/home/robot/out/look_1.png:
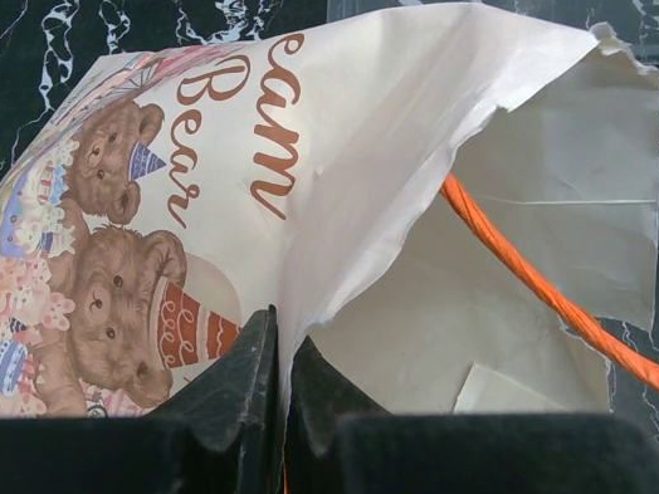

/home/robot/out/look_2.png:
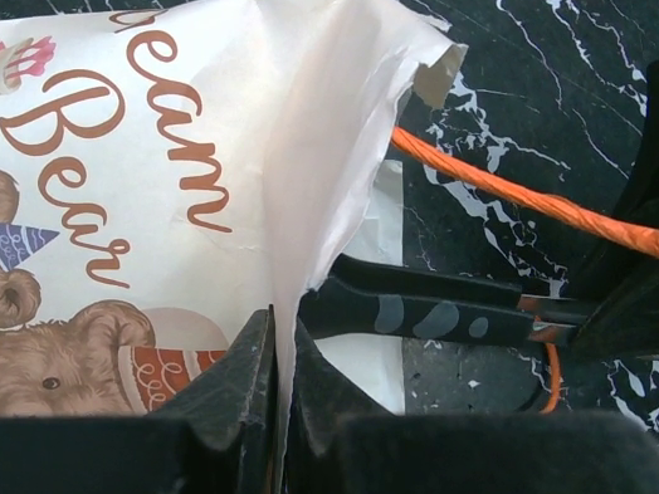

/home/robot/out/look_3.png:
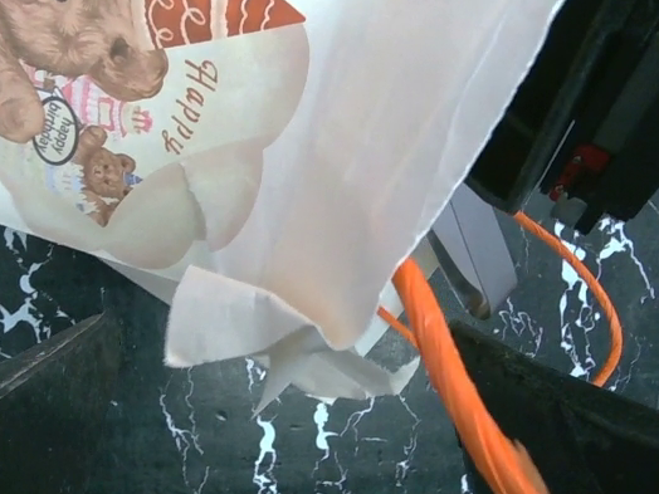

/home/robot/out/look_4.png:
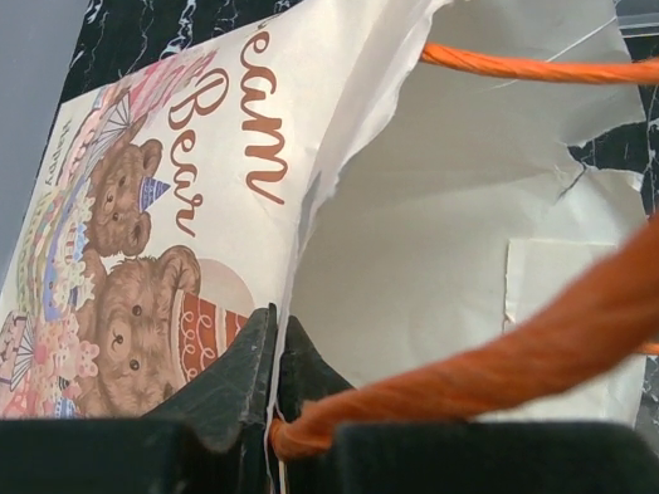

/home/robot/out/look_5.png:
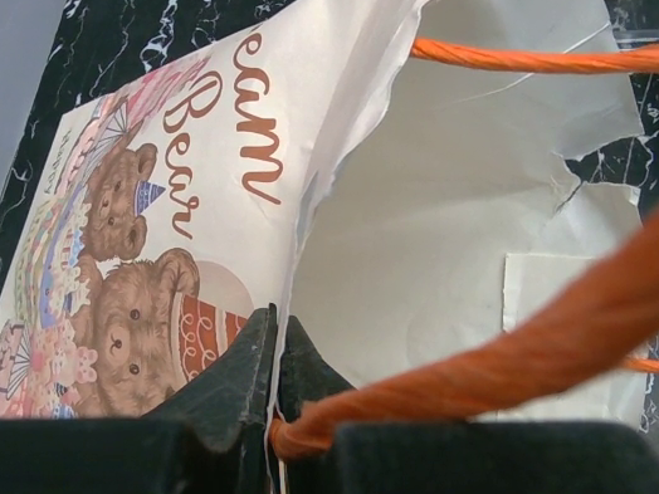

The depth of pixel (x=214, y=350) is 15.0 centimetres.
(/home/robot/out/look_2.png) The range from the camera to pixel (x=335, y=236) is 12.6 centimetres.
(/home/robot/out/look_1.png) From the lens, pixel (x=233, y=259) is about 15.0 centimetres away.
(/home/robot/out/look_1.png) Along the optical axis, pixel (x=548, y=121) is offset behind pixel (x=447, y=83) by 4.2 centimetres.
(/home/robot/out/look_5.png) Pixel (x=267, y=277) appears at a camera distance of 14.7 centimetres.
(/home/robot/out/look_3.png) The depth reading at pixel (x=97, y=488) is 29.2 centimetres.
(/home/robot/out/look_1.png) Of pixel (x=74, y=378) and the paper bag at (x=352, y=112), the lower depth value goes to the paper bag at (x=352, y=112).
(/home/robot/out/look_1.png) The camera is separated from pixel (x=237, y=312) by 15.0 centimetres.
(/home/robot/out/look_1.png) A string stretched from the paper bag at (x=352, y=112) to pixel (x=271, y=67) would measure 2.8 centimetres.
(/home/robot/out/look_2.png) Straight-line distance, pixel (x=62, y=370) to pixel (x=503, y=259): 24.3 centimetres.
